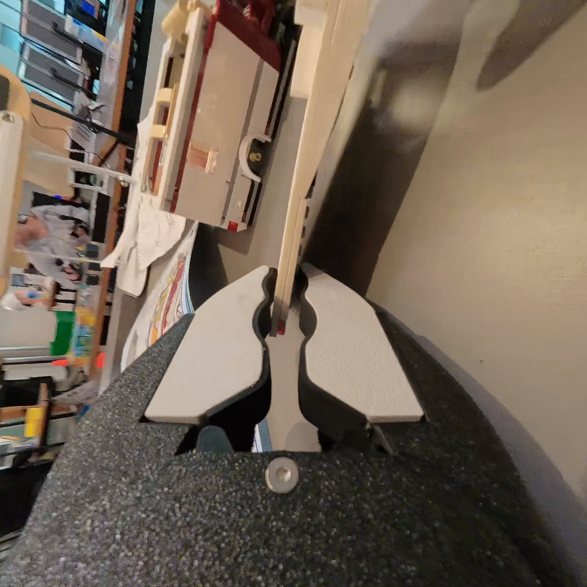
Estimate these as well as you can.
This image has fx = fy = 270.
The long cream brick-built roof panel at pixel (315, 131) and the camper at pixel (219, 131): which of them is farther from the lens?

the camper

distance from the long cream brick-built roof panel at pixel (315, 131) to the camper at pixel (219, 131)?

about 4.3 inches

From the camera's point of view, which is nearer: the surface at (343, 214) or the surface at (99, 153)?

the surface at (343, 214)

